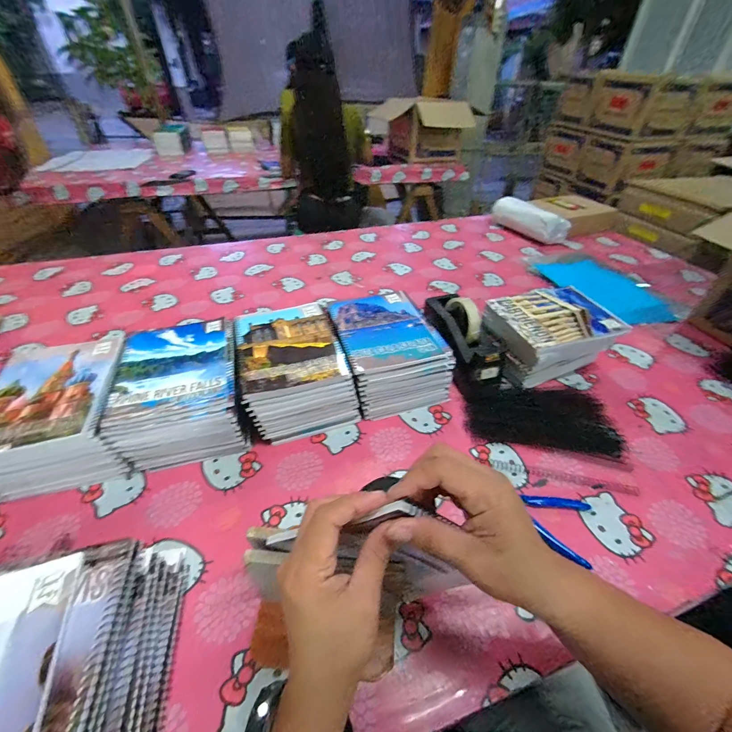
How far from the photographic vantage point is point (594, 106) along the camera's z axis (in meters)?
1.965

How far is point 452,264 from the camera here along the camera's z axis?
3.283 feet

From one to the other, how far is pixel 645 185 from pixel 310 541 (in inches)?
101.31

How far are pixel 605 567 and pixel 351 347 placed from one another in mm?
434

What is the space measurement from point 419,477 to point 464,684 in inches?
10.92

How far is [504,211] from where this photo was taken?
1.204m

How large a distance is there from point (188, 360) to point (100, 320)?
1.525 feet

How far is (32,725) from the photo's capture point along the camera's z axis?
0.757ft

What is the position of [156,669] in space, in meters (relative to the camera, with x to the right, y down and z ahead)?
(-0.195, 0.282, 0.310)

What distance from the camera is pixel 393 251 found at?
3.534 feet

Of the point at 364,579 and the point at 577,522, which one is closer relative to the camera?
the point at 364,579

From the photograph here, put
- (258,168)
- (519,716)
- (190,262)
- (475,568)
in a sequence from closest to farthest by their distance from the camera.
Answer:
(475,568)
(519,716)
(190,262)
(258,168)

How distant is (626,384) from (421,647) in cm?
58.8

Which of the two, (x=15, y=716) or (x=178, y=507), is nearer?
(x=15, y=716)

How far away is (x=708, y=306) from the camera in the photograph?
28.75 inches

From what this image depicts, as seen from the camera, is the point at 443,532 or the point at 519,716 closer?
the point at 443,532

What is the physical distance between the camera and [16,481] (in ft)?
1.423

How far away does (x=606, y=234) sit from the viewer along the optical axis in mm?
1156

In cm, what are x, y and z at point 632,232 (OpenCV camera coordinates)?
(169.7, -85.1, 212.1)

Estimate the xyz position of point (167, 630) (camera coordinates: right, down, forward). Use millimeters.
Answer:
(-199, 264, 333)

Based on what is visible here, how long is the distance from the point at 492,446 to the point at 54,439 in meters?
0.590

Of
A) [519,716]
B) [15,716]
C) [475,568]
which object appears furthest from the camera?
[519,716]

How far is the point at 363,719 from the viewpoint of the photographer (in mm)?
301
